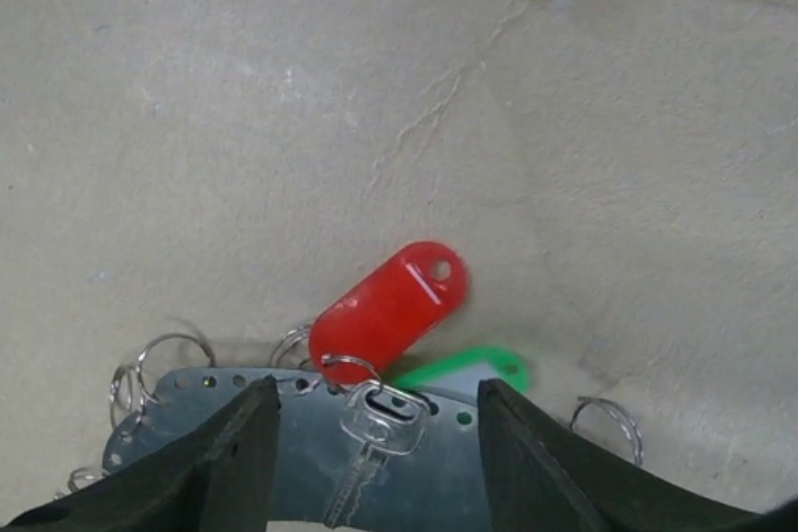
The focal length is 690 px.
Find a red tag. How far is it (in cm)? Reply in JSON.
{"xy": [405, 298], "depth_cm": 18.9}
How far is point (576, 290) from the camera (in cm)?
18.6
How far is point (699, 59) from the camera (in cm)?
16.9
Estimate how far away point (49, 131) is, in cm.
21.4
